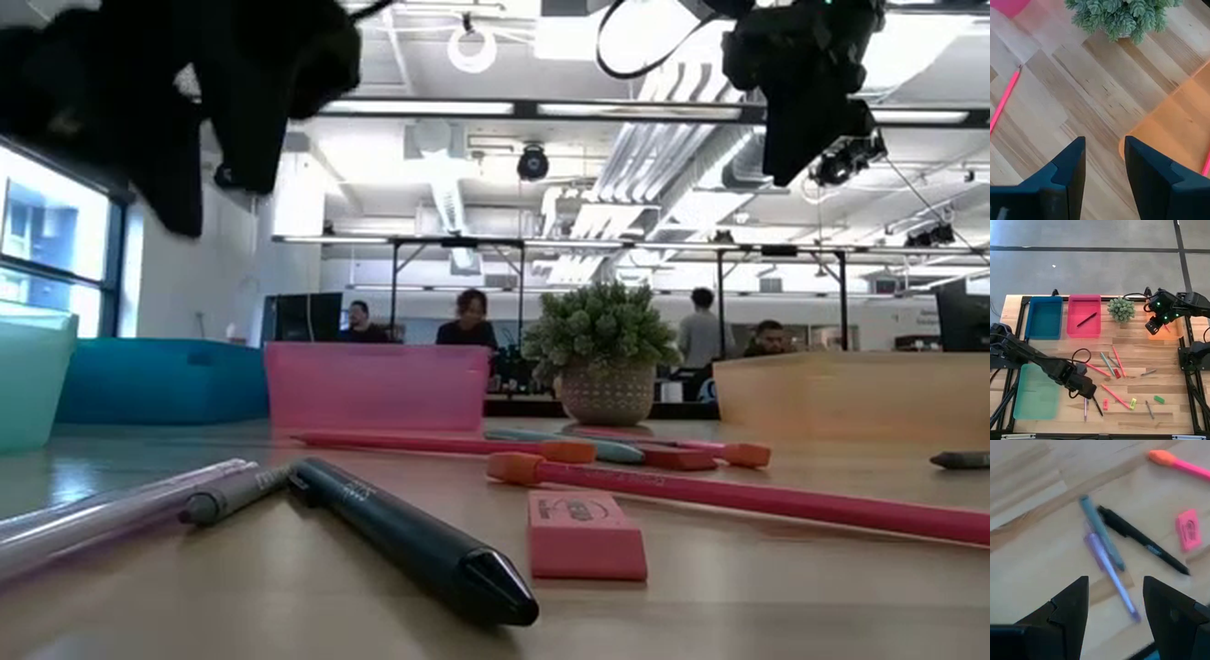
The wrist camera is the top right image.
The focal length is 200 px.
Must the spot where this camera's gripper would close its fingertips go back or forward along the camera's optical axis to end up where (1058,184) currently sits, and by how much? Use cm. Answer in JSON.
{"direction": "back", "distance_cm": 5.2}

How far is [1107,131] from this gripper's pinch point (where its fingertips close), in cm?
21.1

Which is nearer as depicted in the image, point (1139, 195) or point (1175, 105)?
point (1139, 195)

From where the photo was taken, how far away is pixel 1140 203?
84 mm

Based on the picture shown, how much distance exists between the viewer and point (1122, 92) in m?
0.322

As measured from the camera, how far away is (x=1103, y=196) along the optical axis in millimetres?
317

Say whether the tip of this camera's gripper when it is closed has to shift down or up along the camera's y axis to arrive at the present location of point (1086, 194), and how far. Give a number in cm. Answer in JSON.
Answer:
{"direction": "down", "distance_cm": 11.8}

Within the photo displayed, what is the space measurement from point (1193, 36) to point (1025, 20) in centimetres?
27.9

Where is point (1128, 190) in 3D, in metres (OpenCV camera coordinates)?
(0.046, 0.127, 0.316)

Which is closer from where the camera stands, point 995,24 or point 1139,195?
point 1139,195

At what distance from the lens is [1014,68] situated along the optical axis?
329 mm

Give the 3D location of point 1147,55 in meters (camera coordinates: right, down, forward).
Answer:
(0.077, -0.087, 0.322)

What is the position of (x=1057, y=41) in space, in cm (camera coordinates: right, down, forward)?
(-7.1, -11.4, 32.8)

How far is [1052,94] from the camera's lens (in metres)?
0.325

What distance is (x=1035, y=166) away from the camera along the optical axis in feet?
1.055

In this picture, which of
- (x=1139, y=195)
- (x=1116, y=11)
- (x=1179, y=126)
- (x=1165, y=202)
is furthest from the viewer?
(x=1179, y=126)

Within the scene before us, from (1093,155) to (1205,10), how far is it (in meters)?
0.290

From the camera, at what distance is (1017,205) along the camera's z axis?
0.112 ft

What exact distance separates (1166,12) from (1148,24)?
0.124 meters

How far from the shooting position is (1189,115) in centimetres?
31.5

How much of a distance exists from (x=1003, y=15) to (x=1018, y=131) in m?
0.203

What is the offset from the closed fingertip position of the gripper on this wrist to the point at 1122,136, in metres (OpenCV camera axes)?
(0.031, 0.024, 0.210)

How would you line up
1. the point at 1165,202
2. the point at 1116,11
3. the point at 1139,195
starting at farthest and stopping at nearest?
the point at 1116,11
the point at 1139,195
the point at 1165,202

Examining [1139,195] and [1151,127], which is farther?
[1151,127]

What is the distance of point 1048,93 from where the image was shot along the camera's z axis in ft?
1.068

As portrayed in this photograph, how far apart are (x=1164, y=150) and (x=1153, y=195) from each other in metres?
0.259

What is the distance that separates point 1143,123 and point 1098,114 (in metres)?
0.072
